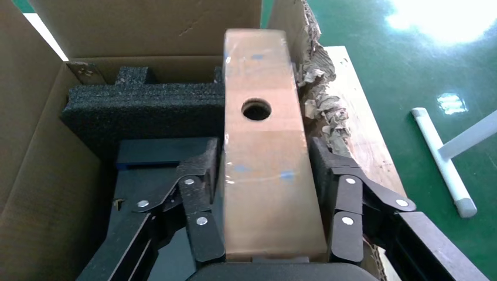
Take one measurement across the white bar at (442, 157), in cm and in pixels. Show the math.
Actual size ≈ 52.4 cm
Endpoints: (419, 107), (470, 216)
Size in the image = √((470 - 419)² + (216 - 107)²) = 120 px
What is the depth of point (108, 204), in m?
0.450
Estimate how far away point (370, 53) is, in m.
1.436
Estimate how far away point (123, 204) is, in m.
0.364
